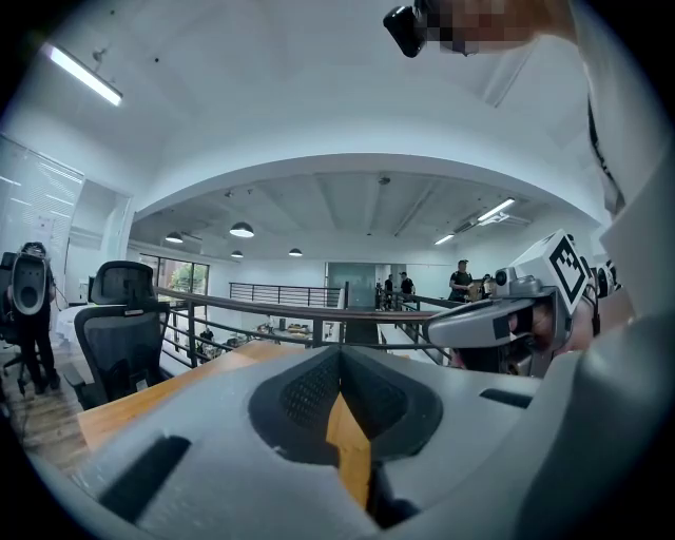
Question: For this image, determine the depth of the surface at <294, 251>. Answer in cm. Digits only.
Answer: 609.1

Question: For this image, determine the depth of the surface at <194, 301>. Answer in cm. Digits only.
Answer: 118.6

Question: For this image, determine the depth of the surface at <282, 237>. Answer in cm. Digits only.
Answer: 658.6

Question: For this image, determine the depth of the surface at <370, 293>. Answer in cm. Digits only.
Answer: 635.1

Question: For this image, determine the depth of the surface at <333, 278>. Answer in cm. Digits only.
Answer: 649.5

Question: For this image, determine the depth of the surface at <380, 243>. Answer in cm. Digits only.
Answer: 634.4

